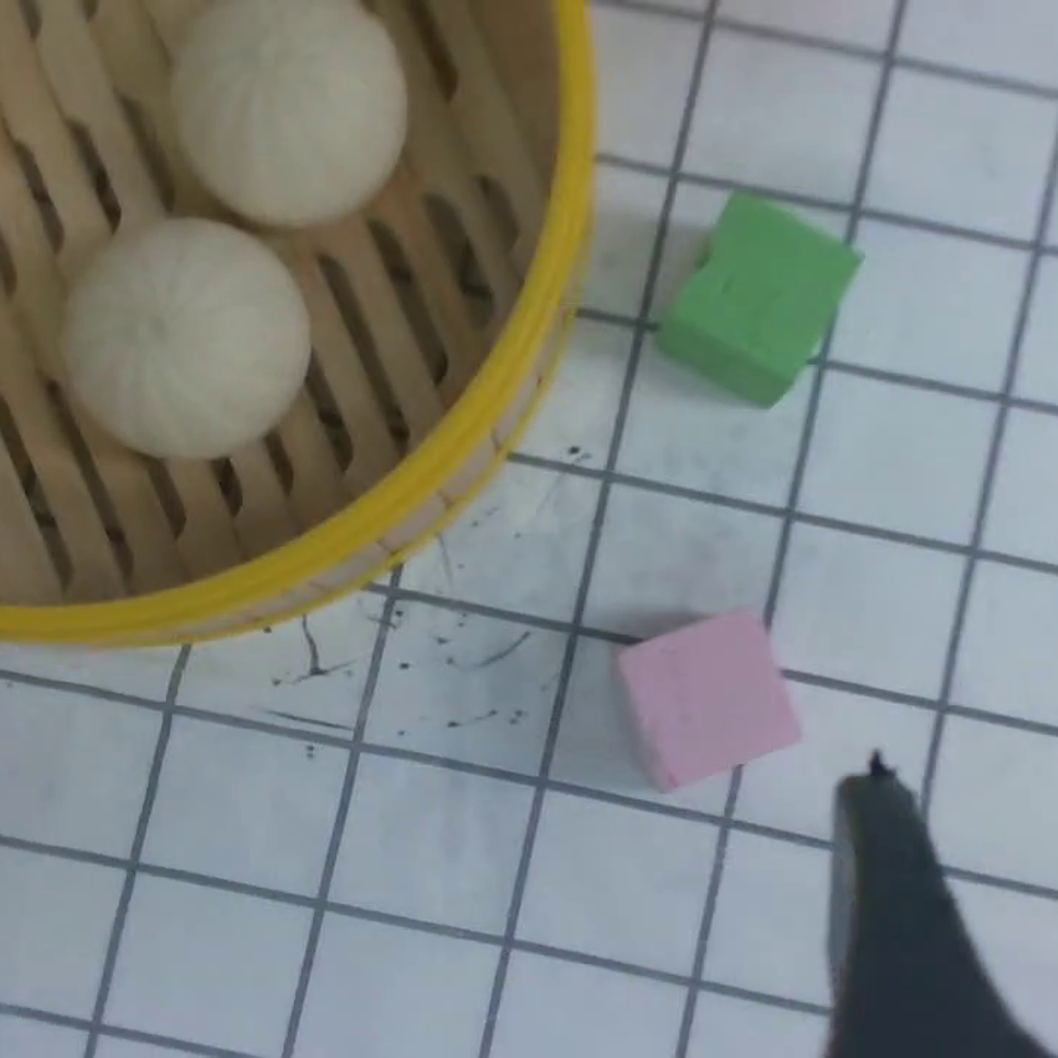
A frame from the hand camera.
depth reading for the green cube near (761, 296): 312 millimeters
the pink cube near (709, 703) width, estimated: 35 millimeters
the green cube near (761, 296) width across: 33 millimeters
